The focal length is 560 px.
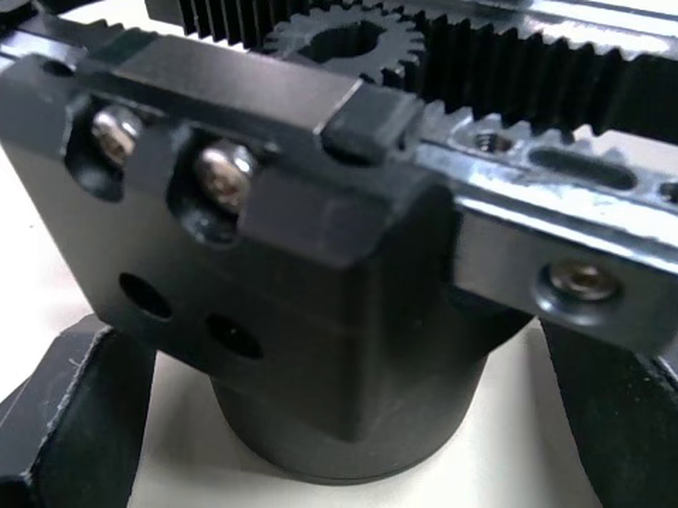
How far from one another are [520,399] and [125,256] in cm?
7.0

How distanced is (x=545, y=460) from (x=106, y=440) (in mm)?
66

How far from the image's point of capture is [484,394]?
96 millimetres

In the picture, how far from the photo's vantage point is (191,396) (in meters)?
0.10

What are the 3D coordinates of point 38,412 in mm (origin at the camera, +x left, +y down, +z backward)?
(34, 18, -61)

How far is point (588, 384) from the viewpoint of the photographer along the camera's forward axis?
8.2cm

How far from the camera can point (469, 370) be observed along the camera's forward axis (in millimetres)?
77

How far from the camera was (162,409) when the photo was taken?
3.70 inches

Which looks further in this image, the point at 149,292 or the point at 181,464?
the point at 181,464

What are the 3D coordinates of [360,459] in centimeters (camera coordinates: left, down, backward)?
(-0.3, 3.0, -8.0)

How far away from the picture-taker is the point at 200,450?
0.294 ft

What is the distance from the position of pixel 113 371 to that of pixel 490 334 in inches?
1.94

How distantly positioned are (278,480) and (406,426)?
0.082 ft

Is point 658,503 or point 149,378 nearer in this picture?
point 658,503

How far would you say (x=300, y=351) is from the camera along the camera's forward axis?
2.12 inches

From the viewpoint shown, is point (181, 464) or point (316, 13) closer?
point (316, 13)

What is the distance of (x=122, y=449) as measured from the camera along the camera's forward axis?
0.07 meters

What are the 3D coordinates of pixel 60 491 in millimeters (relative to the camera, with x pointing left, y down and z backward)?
(31, 26, -59)

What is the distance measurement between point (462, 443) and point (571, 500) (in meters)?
0.02

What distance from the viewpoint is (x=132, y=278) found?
2.30 inches

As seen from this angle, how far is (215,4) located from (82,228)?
36mm
